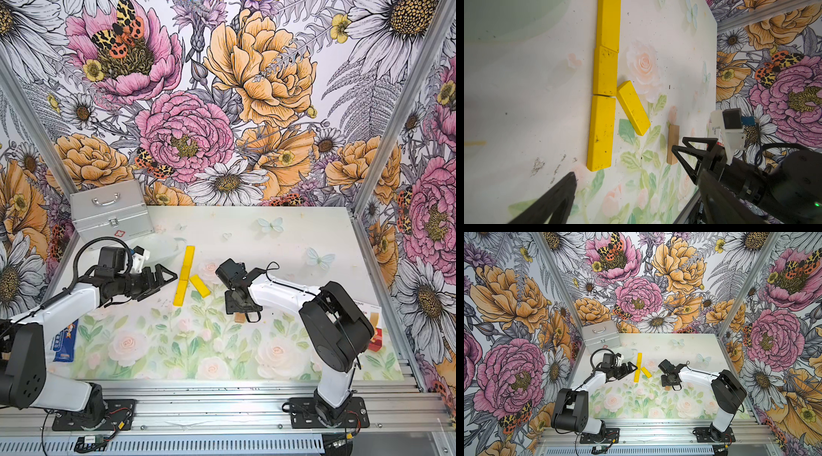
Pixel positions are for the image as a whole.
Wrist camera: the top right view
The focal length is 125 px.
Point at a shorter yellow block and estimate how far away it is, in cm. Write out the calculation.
Pixel: (633, 108)
Opposite edges: (621, 84), (645, 132)
Span in the image = sqrt((645 - 621)^2 + (132 - 84)^2) = 54 px
Real span ≈ 9.0 cm
Distance from the camera = focal length * real span / span in the image = 125 * 9.0 / 54 = 20.8 cm
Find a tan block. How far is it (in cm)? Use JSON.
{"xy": [673, 143], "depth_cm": 30.3}
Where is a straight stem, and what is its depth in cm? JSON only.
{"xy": [605, 70], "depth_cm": 16.5}
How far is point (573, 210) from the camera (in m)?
0.151
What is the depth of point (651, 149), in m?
0.255
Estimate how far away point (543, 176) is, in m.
0.128
